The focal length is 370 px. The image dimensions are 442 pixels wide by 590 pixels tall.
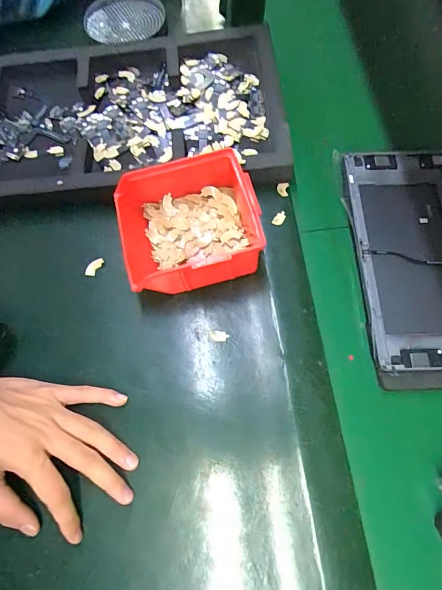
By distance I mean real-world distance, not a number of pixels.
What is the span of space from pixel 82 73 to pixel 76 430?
17.19 inches

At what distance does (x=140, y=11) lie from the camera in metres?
0.535

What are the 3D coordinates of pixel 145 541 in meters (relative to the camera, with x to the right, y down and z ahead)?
(-0.065, 0.211, 0.313)

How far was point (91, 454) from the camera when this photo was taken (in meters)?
0.319

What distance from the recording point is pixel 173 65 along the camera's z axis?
0.468 m

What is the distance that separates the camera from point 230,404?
1.149 feet

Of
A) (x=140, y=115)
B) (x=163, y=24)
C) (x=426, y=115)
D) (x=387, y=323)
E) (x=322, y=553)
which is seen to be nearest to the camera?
(x=322, y=553)

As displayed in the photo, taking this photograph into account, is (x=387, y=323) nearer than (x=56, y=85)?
Yes

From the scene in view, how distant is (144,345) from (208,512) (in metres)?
0.164

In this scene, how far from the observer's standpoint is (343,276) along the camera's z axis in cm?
39.5

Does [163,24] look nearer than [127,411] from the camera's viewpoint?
No

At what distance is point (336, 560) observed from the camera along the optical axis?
302mm

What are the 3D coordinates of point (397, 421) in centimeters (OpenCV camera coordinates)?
(17.0, 12.2, 35.2)

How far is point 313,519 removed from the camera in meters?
0.313

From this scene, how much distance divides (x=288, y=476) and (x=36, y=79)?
0.555 meters

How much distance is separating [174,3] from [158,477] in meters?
0.624

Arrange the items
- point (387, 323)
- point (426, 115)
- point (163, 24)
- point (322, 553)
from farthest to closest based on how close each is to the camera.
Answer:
point (426, 115), point (163, 24), point (387, 323), point (322, 553)

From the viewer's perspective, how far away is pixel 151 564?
12.12 inches

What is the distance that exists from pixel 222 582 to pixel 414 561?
0.174 m

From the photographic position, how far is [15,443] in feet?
0.980

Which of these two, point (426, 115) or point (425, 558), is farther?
point (426, 115)

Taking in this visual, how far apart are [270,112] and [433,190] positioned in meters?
0.217

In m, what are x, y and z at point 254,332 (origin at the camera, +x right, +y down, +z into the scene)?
(0.034, 0.038, 0.371)
